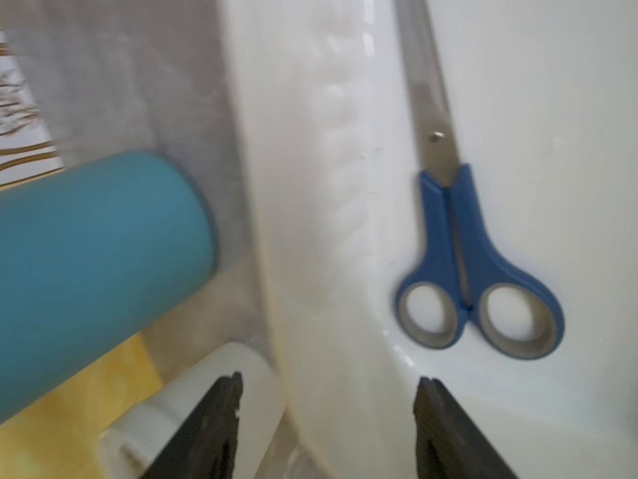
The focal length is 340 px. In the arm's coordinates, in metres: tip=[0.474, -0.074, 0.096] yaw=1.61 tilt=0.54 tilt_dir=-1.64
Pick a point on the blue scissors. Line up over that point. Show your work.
Blue scissors: at (463, 260)
Where the gripper would land: (412, 251)
Error right in the picture ≈ 0.023 m
Error up in the picture ≈ 0.004 m
Picture right, in the arm's axes = (cos(yaw), sin(yaw)) = (cos(1.61), sin(1.61)) = (-0.039, 0.999)
Picture up, in the arm's axes = (-sin(yaw), cos(yaw)) = (-0.999, -0.039)
Move = error right · picture right + error up · picture up = 0.023 · (-0.039, 0.999) + 0.004 · (-0.999, -0.039) = (-0.005, 0.023) m
Goal = tip + move = (0.474, -0.074) + (-0.005, 0.023) = (0.469, -0.051) m
Distance to move = √((-0.005)² + 0.023²) = 0.024 m
Lined up to begin with (within 0.02 m)? 0.024 ≥ 0.02, so no
